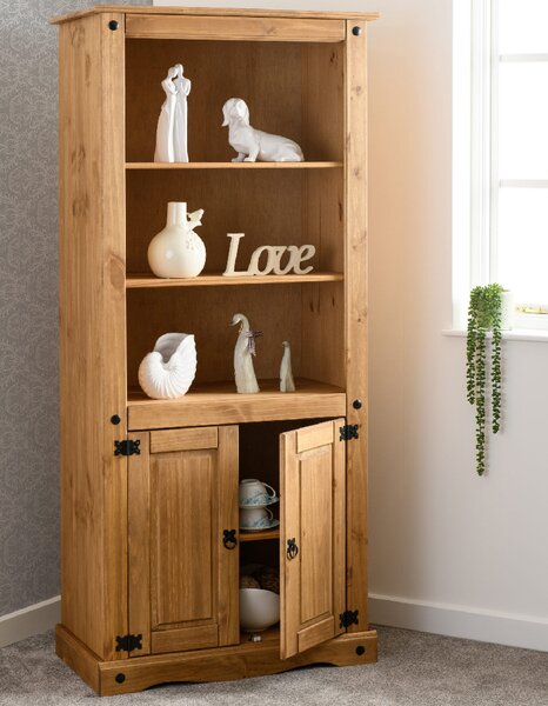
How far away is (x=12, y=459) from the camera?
333cm

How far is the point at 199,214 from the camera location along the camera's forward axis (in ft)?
10.0

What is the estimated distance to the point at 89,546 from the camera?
3.05m

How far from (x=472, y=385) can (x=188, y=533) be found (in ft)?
3.04

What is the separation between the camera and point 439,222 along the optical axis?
3375 millimetres

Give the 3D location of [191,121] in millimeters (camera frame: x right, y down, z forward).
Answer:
(-238, -664, 3305)

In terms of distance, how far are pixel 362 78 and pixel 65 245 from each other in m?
0.92

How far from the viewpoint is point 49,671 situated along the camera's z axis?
10.4 ft

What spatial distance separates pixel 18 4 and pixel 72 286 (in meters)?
0.84

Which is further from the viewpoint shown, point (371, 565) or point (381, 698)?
point (371, 565)

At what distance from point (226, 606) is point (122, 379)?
0.68 m

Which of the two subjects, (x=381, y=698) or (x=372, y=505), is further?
(x=372, y=505)

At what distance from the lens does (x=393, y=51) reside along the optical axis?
11.1 ft

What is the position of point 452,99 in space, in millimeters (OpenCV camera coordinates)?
(514, -731, 3320)

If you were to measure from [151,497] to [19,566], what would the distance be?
0.63m

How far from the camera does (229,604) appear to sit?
10.2 ft

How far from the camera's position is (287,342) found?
127 inches

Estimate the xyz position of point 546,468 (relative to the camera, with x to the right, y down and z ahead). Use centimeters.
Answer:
(78, 33, 330)

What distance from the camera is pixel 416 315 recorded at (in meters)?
3.44

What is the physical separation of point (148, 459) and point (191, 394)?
0.24 metres
